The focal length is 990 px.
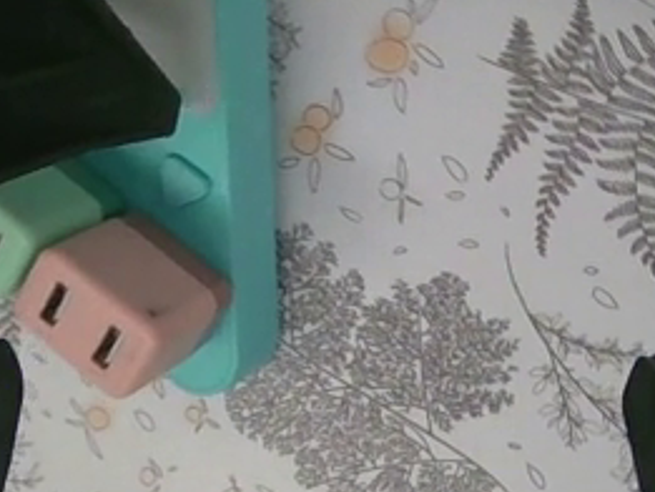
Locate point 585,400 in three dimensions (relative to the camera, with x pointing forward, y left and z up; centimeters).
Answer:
(30.1, -7.9, -4.7)

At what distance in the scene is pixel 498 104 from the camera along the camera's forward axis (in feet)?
0.987

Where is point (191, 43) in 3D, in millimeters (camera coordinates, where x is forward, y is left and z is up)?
(273, 37, 56)

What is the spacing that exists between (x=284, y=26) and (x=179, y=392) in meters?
0.126

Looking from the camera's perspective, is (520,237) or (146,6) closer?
(146,6)

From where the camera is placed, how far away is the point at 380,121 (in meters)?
0.310

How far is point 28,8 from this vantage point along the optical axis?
214 mm

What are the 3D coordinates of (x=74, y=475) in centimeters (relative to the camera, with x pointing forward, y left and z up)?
(34.6, 8.9, -8.0)

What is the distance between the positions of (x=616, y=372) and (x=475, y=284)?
0.050 metres

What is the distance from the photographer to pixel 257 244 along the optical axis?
29.7cm

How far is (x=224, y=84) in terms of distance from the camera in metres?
0.278

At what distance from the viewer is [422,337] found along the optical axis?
1.024 feet

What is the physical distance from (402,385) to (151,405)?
0.286 feet

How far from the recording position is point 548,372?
30.3 centimetres

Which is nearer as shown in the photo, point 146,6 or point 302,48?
point 146,6

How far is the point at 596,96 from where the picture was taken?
294 millimetres

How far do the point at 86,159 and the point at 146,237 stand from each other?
0.036 meters

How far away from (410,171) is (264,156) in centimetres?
4.6

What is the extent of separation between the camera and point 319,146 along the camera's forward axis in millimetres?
315
